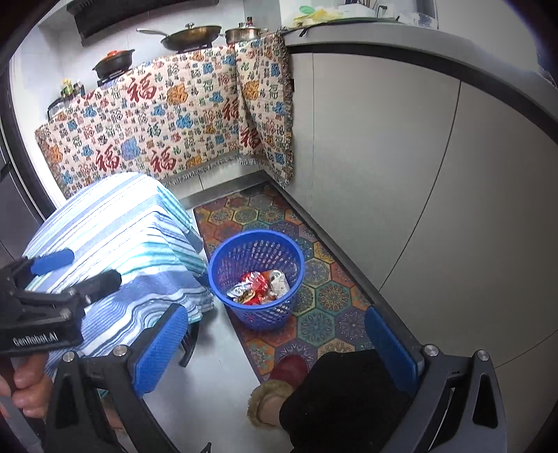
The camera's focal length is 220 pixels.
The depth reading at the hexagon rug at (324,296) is 73.5 cm.
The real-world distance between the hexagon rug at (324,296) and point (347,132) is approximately 54.0 cm.
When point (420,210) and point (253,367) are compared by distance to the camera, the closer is point (420,210).
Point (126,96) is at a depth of 54.1 cm.
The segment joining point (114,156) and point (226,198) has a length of 65.1 cm.
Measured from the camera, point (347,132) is 48.5 cm away.
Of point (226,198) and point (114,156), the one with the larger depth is point (226,198).
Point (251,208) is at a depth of 108.1 cm.
